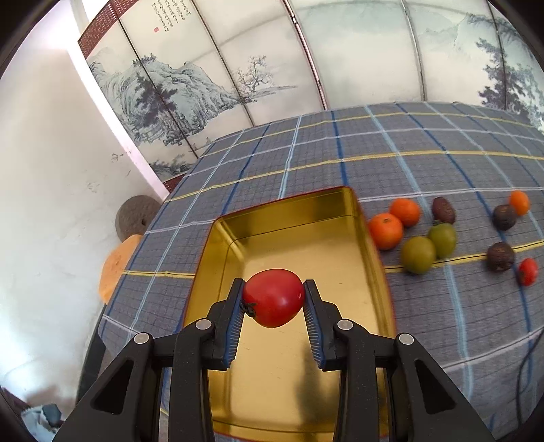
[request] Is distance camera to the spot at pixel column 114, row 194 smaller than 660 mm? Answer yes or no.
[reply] No
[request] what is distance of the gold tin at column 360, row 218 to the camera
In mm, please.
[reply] 196 mm
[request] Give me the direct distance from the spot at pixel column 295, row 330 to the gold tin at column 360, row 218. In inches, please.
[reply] 5.0 in
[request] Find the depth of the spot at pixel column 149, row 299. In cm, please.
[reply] 27.9 cm
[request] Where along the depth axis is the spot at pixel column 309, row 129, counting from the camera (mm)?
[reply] 482 mm
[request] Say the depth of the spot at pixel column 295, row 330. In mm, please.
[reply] 182 mm
